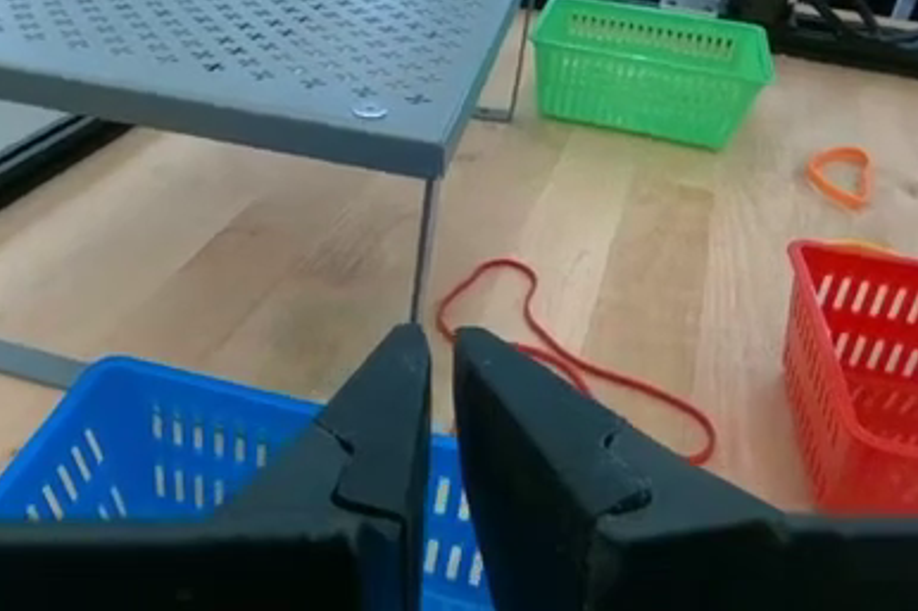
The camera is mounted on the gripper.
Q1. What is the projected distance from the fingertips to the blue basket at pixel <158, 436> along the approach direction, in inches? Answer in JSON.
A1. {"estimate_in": 4.1}

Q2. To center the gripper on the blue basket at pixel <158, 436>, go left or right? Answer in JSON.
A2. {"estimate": "left"}

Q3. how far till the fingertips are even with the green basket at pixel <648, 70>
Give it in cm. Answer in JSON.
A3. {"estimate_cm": 39.3}

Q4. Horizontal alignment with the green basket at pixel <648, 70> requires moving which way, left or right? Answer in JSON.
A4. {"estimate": "right"}

